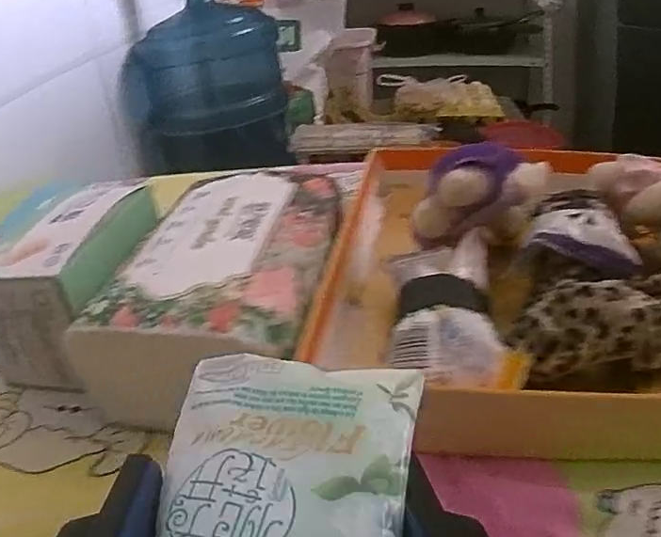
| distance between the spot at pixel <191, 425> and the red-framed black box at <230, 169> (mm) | Not in view |
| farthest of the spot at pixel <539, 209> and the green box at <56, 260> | spot at pixel <539, 209> |
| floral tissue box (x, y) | <206, 269> |
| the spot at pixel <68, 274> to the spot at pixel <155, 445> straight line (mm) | 80 |
